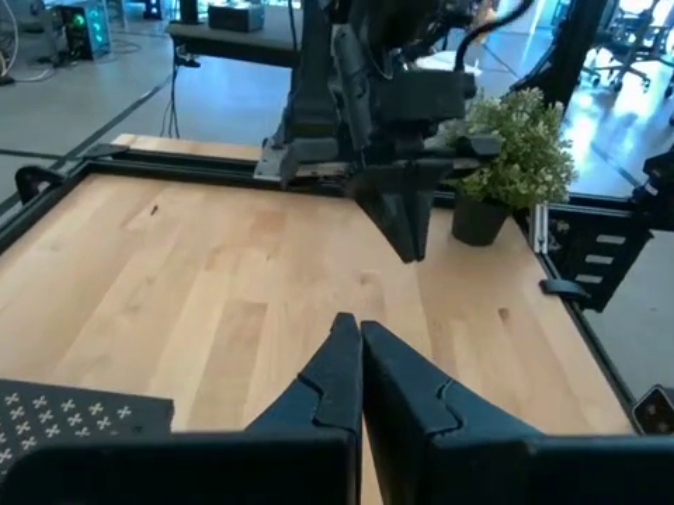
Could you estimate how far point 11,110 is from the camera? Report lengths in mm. About 3209 mm
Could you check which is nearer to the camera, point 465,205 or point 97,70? Point 465,205
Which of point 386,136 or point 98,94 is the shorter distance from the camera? Point 386,136
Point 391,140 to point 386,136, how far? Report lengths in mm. About 5 mm
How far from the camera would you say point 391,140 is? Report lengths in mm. About 353 mm
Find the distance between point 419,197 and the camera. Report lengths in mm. About 365 mm
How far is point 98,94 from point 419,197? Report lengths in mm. About 4046 mm
